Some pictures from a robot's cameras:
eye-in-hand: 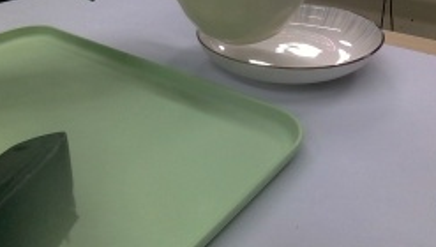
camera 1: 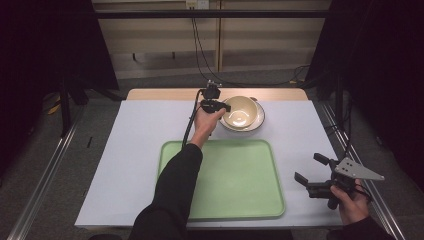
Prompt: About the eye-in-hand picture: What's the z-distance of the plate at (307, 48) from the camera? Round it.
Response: 40 centimetres

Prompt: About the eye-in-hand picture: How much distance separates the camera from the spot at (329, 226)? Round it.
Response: 21 centimetres

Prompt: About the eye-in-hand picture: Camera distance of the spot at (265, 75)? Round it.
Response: 32 centimetres

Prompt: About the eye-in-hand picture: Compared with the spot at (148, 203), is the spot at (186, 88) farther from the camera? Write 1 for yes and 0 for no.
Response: 1

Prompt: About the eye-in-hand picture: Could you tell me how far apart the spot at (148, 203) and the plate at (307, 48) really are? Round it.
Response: 25 centimetres

